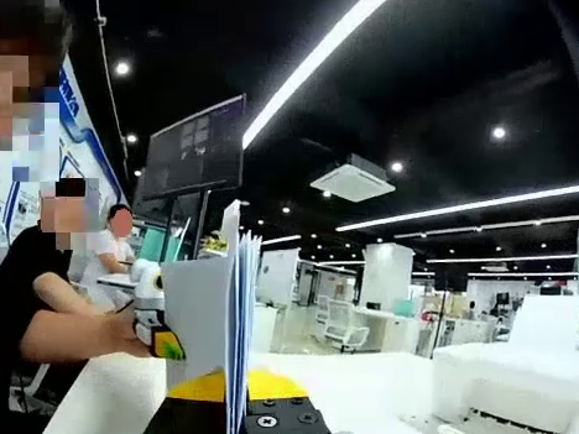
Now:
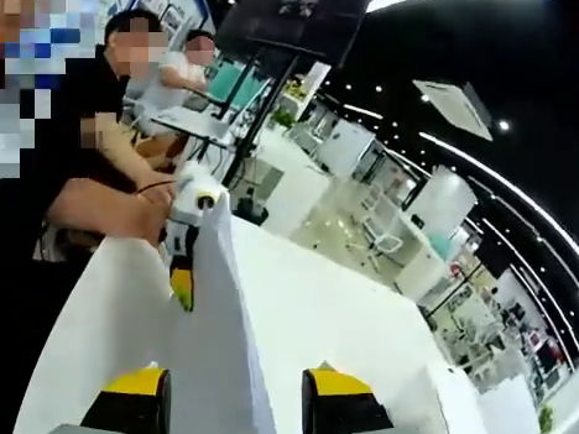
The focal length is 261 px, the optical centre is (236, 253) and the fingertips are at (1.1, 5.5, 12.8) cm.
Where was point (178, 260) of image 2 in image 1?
[157, 328]
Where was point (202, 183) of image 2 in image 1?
[153, 269]
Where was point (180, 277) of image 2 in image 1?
[164, 338]
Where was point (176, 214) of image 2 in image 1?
[141, 303]
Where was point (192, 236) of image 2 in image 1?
[161, 314]
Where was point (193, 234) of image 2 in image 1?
[161, 312]
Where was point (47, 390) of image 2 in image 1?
out of view
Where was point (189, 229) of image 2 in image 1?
[157, 312]
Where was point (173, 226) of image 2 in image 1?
[143, 313]
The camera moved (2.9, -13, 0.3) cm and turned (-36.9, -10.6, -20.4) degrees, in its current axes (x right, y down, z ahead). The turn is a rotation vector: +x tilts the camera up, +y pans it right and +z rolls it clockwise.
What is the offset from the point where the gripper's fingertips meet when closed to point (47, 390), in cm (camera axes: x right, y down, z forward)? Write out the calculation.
In image 1: out of view, so can't triangulate
Depth ≈ 21.0 cm
Right of the camera ≈ -21.8 cm
Down from the camera ≈ 15.8 cm
From the fingertips = (right, down, depth) - fingertips = (-21.8, 15.8, 21.0) - (1.1, 5.5, 12.8) = (-22.9, 10.3, 8.2) cm
Between the fingers? no
